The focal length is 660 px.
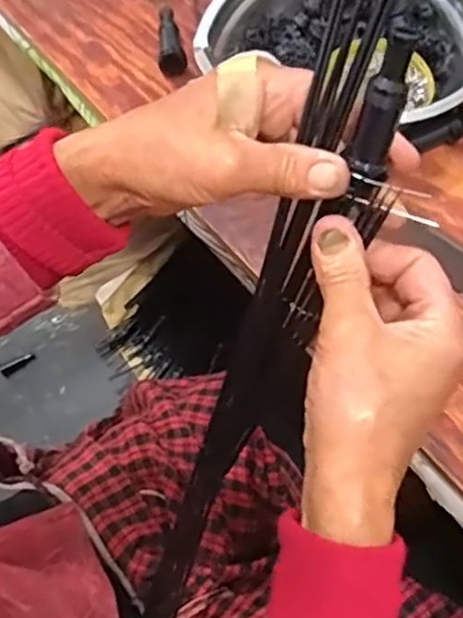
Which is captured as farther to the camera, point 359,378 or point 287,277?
point 287,277

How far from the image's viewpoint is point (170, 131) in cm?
29.7

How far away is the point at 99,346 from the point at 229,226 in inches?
33.63

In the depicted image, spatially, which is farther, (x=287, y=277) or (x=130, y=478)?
(x=130, y=478)

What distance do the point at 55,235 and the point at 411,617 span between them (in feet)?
1.45

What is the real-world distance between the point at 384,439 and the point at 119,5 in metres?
0.51

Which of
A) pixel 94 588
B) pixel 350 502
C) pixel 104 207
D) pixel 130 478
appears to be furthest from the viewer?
pixel 130 478

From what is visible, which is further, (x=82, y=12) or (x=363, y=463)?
(x=82, y=12)

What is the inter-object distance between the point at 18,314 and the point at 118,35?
0.35 meters

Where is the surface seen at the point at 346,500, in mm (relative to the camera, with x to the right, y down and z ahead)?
(47, 79, 272)

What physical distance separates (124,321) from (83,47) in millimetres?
775

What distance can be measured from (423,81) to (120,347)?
2.966ft

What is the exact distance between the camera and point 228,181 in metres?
0.30

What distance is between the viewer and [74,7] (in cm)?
61.1

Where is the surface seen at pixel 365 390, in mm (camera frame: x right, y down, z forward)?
(57, 35, 279)

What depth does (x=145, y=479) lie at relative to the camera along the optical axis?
590 mm

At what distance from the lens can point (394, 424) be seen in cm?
27.6

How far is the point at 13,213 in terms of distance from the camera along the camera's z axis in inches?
12.71

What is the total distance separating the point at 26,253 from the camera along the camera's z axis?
1.109 feet

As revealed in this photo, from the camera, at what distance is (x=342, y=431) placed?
0.910ft

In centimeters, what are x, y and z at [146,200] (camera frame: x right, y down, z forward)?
(-4.1, -5.3, 32.3)

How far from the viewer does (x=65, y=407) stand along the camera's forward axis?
4.182ft

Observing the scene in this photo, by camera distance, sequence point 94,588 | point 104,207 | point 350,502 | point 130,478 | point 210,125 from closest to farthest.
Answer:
point 350,502 → point 210,125 → point 104,207 → point 94,588 → point 130,478
